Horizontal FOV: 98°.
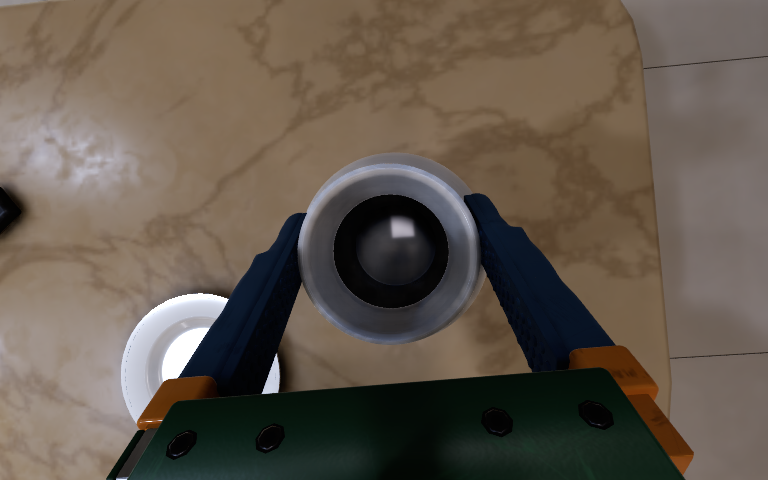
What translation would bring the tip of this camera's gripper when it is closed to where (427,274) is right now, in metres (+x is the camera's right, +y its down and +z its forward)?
(0.039, 0.043, 0.144)

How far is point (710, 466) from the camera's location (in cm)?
68.4

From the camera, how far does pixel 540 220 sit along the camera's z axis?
37.0 cm

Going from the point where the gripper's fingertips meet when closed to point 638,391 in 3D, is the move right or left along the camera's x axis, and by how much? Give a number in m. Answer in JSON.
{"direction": "right", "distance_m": 0.048}

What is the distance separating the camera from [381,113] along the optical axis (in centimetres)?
38.0

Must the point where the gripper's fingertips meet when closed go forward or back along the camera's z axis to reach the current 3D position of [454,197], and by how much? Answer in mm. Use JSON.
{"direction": "back", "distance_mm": 34}

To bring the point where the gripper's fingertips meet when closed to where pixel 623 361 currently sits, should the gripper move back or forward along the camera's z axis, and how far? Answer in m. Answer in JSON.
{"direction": "back", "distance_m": 0.098}

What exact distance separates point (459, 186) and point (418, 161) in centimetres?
3.1

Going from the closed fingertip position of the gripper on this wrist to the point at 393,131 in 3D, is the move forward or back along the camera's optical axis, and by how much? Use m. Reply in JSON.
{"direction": "forward", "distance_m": 0.211}

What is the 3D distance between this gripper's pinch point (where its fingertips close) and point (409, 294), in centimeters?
14.7

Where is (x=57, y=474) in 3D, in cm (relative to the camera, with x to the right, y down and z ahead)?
(-38.2, 27.5, 39.2)

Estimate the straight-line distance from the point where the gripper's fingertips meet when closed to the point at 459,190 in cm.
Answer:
6.3

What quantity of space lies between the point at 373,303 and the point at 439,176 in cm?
13.2

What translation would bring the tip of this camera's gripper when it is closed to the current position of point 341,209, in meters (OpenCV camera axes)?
(-0.021, -0.003, -0.015)

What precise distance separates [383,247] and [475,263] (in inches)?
7.43

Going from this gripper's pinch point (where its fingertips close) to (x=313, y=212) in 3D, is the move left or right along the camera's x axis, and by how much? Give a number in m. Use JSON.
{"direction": "left", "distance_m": 0.030}

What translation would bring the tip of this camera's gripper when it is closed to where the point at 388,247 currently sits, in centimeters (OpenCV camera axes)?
(0.3, 1.8, 15.0)

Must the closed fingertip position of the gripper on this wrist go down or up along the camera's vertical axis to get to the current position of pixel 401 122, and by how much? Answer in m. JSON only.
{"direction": "up", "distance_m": 0.122}

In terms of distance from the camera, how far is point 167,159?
1.284 feet

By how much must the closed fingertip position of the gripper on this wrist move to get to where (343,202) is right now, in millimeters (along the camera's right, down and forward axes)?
(-20, -6, -19)
